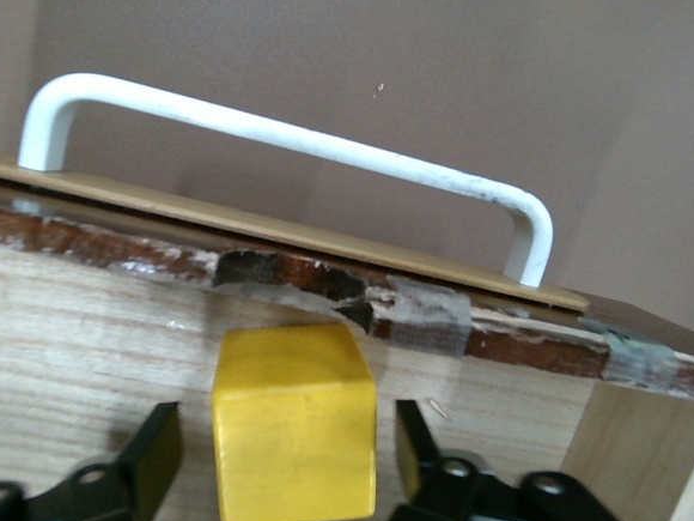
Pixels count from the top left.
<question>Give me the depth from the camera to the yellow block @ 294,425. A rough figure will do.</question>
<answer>~5 inches</answer>
